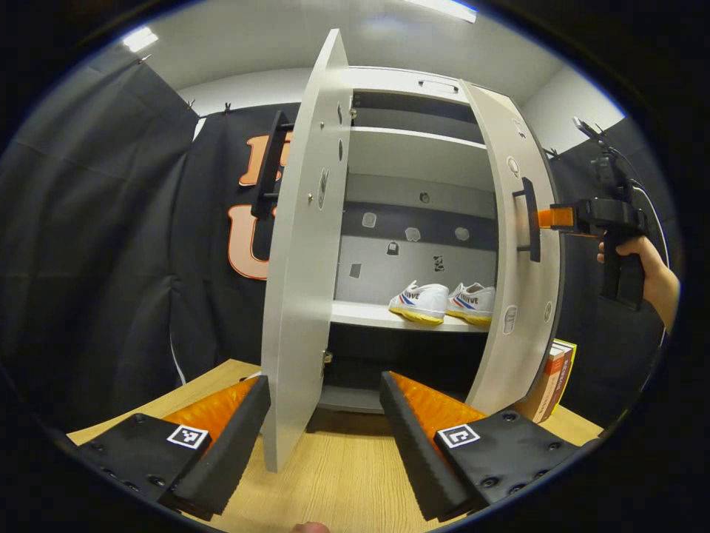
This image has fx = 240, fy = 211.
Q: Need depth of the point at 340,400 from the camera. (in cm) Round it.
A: around 46 cm
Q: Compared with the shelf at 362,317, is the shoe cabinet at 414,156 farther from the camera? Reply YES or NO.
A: YES
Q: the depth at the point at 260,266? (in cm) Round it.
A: around 79 cm
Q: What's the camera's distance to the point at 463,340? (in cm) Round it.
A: around 71 cm
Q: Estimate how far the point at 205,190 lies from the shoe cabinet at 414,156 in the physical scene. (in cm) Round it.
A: around 78 cm
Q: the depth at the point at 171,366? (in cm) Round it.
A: around 67 cm
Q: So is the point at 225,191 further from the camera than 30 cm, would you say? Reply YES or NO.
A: YES
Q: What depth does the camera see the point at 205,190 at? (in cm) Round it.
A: around 75 cm
